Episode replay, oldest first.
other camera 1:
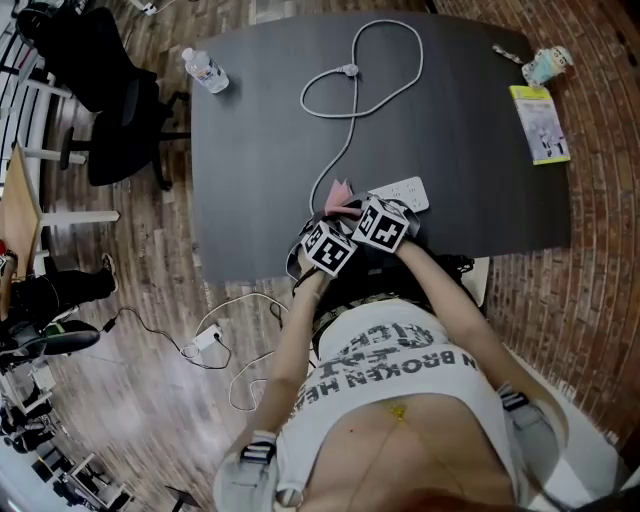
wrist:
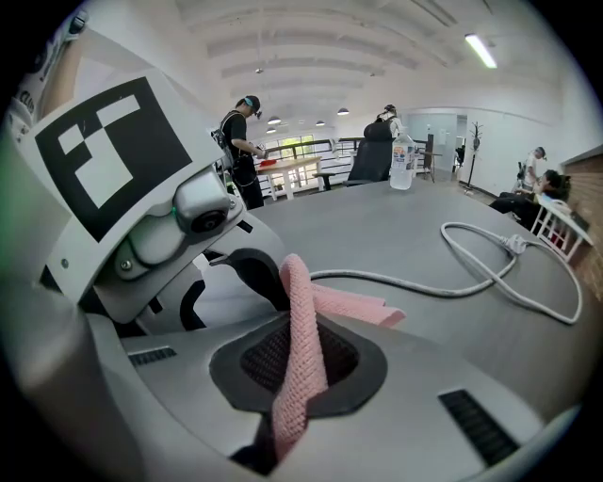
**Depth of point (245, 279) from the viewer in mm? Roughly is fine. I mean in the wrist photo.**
138

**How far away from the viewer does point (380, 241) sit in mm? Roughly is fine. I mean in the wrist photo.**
221

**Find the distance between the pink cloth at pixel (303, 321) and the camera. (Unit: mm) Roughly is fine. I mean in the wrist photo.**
80

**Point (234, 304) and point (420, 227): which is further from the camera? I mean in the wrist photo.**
point (420, 227)

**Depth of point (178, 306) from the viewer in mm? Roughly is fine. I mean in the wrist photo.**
62

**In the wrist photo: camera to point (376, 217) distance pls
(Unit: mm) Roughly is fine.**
285

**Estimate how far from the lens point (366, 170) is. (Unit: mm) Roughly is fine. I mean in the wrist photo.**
1133

